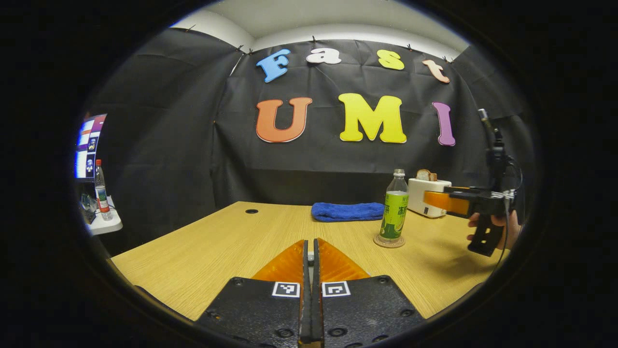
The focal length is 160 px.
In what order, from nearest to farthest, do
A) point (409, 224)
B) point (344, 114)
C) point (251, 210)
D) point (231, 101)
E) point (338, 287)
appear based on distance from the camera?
point (338, 287), point (409, 224), point (251, 210), point (344, 114), point (231, 101)

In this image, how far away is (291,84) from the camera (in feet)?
2.357

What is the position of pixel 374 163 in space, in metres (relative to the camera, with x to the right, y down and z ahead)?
(0.286, -0.063, 0.624)

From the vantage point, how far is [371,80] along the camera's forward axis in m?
0.620

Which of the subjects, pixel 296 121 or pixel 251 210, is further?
pixel 296 121

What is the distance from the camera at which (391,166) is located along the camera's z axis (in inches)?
24.00

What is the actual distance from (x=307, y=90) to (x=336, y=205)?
0.674 m

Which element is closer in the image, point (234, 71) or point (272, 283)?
point (272, 283)

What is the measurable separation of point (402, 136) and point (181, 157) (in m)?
1.064

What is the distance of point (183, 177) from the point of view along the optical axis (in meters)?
0.558

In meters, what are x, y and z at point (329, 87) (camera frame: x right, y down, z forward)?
(0.104, -0.523, 0.672)

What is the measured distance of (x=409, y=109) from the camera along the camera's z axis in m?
0.582

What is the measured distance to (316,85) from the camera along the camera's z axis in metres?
0.691

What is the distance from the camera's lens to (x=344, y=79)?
65.1 cm

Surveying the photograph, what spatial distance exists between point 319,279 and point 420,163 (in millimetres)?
734

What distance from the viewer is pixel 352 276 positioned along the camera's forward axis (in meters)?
0.077

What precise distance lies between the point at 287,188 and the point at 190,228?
45.5cm

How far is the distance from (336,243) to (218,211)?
1.436ft

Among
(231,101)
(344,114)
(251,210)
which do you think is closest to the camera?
(251,210)

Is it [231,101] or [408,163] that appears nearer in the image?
[408,163]

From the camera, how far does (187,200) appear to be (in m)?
0.568

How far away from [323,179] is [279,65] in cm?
88.5

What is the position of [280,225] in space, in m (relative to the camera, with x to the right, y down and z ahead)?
(-0.085, 0.166, 0.419)
